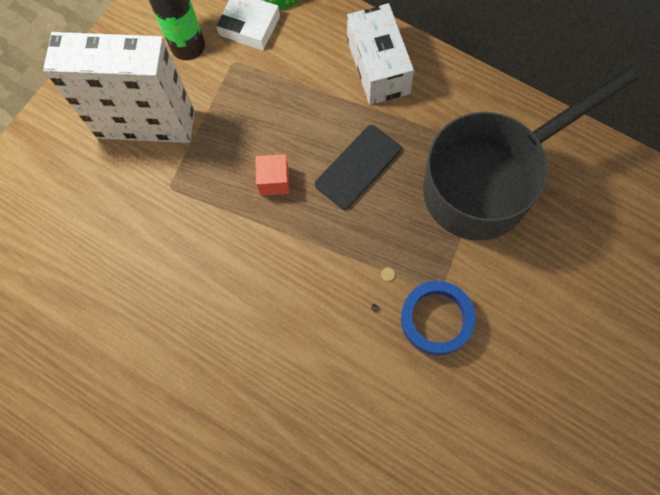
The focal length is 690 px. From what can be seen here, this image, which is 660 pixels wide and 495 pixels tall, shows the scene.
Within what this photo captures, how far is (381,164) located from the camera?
107.8cm

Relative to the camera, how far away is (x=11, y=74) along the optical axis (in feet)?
7.373

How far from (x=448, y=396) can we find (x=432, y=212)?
273 mm

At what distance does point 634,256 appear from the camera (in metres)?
1.028

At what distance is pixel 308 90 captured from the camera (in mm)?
1132

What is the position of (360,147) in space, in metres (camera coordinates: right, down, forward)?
(0.049, -0.159, 1.088)

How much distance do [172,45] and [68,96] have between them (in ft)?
0.692

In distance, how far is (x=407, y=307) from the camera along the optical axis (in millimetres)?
991

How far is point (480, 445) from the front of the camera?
953mm

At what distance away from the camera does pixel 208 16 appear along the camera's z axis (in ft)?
3.881

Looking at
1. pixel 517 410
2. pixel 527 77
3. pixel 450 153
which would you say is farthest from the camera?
pixel 527 77

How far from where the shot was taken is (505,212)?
105.1 cm

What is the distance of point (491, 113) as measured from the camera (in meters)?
1.002

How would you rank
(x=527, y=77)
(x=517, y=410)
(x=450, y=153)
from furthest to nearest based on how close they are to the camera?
(x=527, y=77)
(x=450, y=153)
(x=517, y=410)

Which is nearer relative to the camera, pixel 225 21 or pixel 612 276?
pixel 612 276

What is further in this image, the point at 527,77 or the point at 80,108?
the point at 527,77

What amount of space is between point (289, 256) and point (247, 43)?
1.257ft

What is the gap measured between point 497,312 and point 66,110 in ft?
2.516

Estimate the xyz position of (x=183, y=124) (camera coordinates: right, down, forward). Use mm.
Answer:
(-227, -191, 1064)

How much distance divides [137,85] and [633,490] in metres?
0.874

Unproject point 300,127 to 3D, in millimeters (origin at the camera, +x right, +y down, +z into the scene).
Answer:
(-47, -195, 1112)

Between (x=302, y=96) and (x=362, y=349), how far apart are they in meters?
0.429
